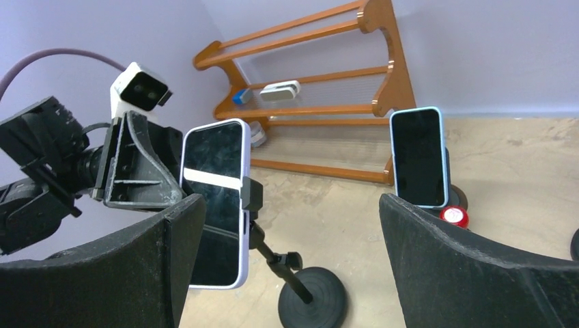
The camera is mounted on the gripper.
<question>Turn this photo 90° to the right: does the red knob end up below or above the phone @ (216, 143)?</question>
<answer>Below</answer>
<question>Printing this photo line by line beginning at the top, would the phone start printing earlier than the red knob?</question>
<answer>Yes</answer>
<question>Starting a slow downward pan at the top of the picture, which would a viewer see before the other: the red knob or the phone?</question>
<answer>The phone</answer>
<question>After mirroring the image left-to-right, would the red knob sit to the left or right of the phone?</question>
<answer>Left</answer>
